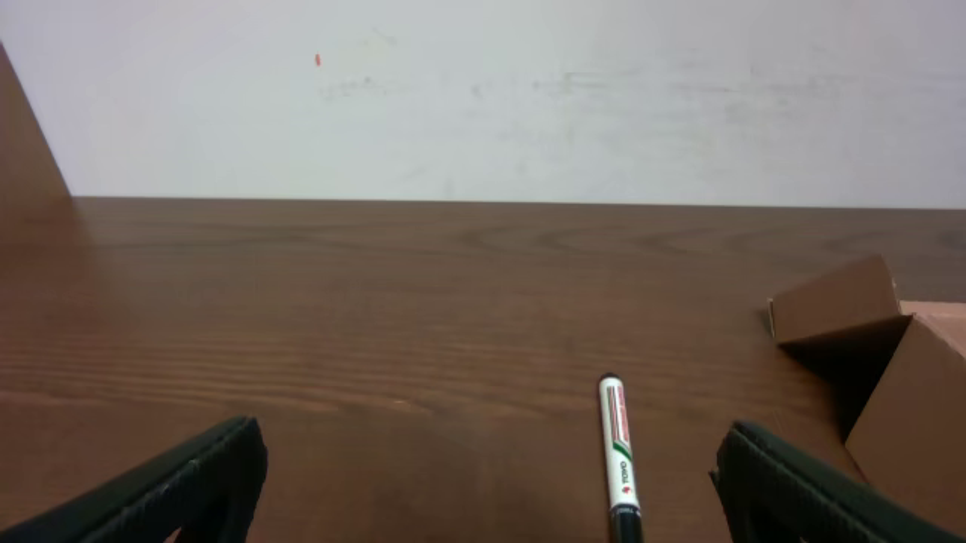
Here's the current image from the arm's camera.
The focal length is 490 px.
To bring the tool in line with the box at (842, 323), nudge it right.
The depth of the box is 30 centimeters.
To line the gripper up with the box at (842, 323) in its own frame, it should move 22 centimeters to the right and 9 centimeters down.
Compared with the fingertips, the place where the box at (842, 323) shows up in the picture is higher.
